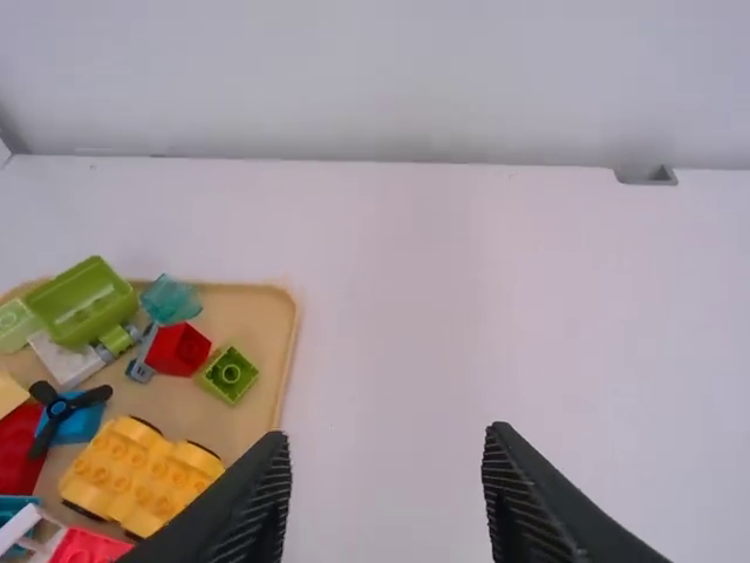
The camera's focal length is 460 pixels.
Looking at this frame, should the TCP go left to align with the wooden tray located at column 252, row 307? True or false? True
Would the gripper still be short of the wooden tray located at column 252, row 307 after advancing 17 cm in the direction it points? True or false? True
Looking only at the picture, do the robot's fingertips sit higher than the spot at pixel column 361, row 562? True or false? True
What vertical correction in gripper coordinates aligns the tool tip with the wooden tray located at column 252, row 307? 11.8 cm down
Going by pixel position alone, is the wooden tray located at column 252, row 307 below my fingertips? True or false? False
